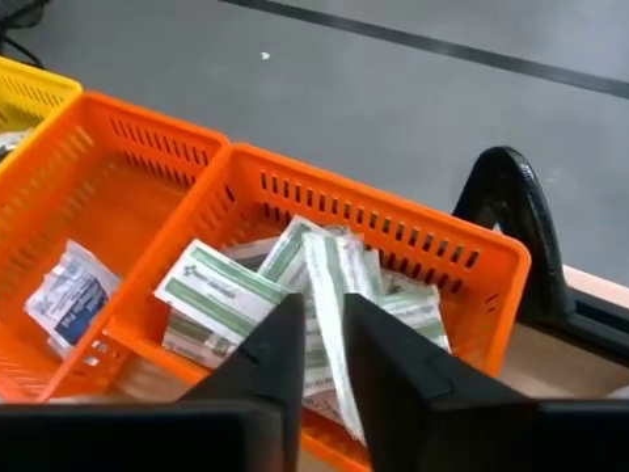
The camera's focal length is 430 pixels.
What's the camera depth reading for the point at <24, 319>? [m] -> 0.234 m
does the point at <467, 46> sit closer to the lens than the point at <516, 261> does
Write 1 for yes and 0 for no. -> 0
Is it more than 0.8 m from the camera to the point at <562, 215>? Write 1 for yes and 0 for no. -> 1
